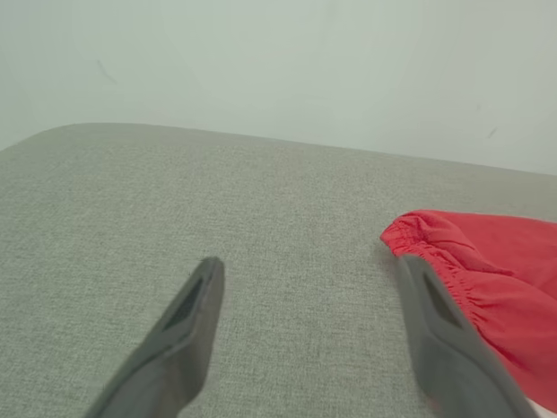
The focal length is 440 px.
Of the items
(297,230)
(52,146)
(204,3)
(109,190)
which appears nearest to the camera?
(297,230)

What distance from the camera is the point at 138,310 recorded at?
0.799 ft

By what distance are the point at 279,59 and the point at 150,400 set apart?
2.029 feet

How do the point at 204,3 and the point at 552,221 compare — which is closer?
the point at 552,221

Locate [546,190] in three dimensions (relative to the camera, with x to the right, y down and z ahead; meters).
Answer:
(0.273, -0.020, 0.428)

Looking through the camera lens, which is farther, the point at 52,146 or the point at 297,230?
the point at 52,146

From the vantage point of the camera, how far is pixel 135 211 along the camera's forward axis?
0.33 m

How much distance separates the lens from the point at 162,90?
669 millimetres

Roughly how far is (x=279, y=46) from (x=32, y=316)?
505 mm

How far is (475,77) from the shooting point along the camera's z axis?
24.66 inches

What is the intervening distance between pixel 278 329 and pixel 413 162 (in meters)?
0.30

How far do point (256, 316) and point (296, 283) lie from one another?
3.6 cm

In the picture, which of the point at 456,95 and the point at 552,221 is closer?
the point at 552,221

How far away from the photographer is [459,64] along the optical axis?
62.0 cm

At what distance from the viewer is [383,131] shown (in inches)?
26.36

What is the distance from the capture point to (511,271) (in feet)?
0.75

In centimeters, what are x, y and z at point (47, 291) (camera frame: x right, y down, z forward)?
(-13.5, 4.8, 25.5)

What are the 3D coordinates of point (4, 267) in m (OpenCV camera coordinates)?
(-0.170, 0.037, 0.273)

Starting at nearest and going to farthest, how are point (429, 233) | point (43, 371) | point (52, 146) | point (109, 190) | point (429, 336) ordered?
point (429, 336)
point (43, 371)
point (429, 233)
point (109, 190)
point (52, 146)

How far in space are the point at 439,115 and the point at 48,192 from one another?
53.2 cm

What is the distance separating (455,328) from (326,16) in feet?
1.98

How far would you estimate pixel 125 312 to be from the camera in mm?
242

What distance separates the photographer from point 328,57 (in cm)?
63.2
